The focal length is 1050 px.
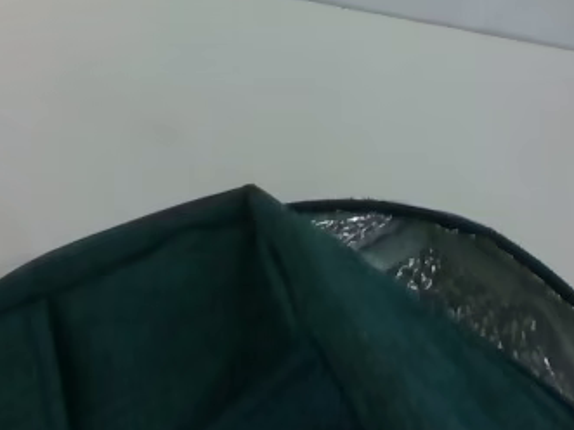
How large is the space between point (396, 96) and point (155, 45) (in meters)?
0.197

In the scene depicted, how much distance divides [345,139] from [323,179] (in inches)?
1.65

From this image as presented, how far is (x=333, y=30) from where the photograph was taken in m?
0.646

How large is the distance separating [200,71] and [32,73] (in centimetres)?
10.7

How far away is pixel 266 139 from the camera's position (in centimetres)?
54.9

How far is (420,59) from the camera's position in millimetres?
707

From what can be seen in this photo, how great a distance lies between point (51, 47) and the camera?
46.7 cm

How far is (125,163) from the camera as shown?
1.536ft

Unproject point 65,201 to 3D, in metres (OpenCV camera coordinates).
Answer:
(-0.092, -0.005, 0.433)

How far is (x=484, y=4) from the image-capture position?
2.443ft

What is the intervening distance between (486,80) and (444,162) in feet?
0.392

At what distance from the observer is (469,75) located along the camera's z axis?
746 mm

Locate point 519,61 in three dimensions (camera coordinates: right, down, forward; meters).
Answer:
(0.177, -0.118, 0.816)

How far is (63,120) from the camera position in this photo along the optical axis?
452 mm

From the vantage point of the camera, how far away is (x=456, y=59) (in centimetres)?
74.4

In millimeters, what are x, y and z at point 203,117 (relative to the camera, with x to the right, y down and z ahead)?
(-41, -49, 522)

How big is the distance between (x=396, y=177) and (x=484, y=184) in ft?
0.310
